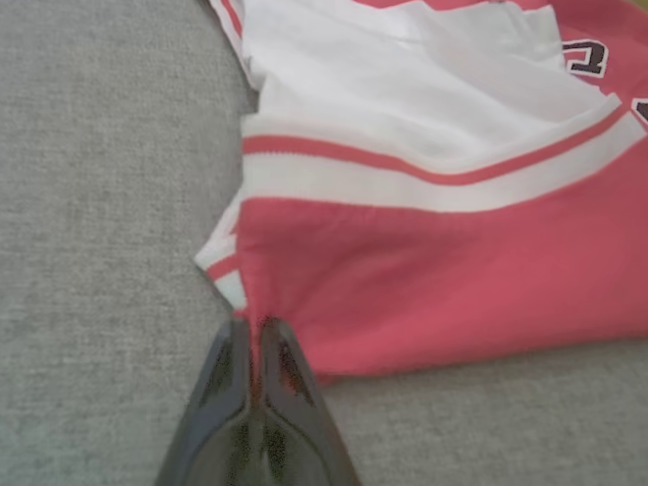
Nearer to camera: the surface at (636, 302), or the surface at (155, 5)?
surface at (636, 302)

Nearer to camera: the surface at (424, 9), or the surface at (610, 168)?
surface at (610, 168)

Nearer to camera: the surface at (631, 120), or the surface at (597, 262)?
surface at (597, 262)

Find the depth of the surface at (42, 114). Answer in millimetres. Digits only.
120

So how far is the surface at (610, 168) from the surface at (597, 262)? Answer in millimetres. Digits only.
37

